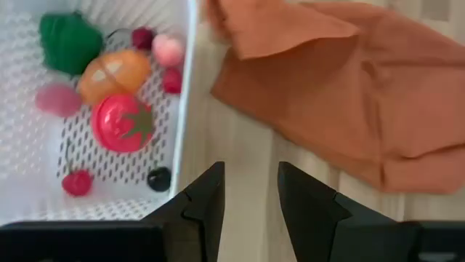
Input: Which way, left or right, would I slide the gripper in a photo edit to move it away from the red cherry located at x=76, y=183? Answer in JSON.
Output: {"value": "right"}
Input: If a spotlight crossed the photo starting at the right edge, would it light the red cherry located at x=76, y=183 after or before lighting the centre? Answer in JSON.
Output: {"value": "after"}
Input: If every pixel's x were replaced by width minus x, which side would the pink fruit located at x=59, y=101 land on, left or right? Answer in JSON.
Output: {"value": "right"}
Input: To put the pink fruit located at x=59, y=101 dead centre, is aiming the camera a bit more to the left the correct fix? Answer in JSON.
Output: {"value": "yes"}
